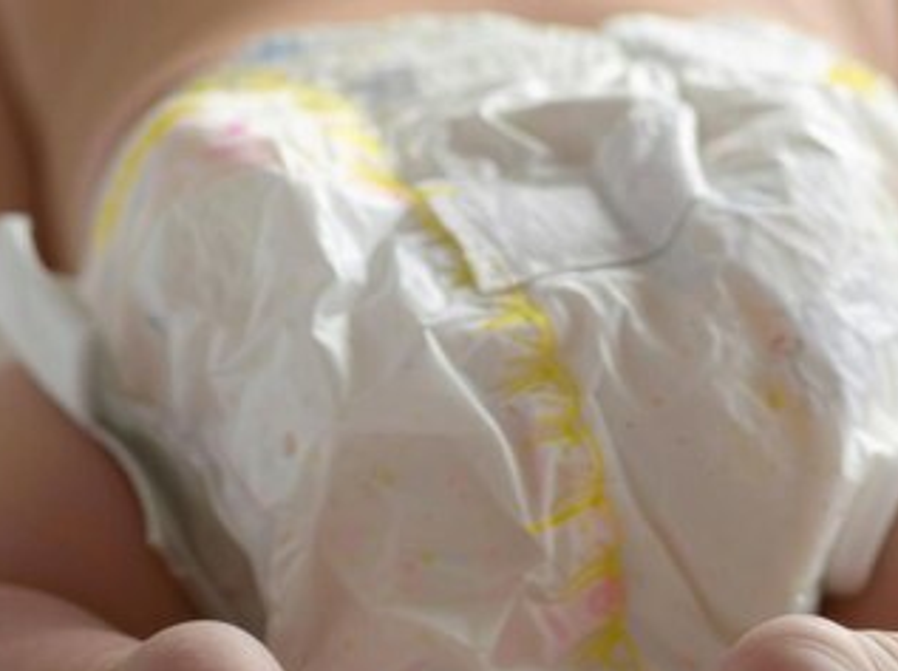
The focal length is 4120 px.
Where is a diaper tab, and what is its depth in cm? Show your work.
Location: (570, 188)
Edge pixels: (443, 225), (695, 148)
Span in the image = √((695 − 443)² + (225 − 148)²) = 264 px
Actual span ≈ 5.0 cm
Distance from the camera = focal length × actual span / span in the image = 4120 × 5.0 / 264 = 78.0 cm
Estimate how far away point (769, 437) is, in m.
0.760
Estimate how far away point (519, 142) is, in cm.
79.8
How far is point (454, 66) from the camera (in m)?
0.828
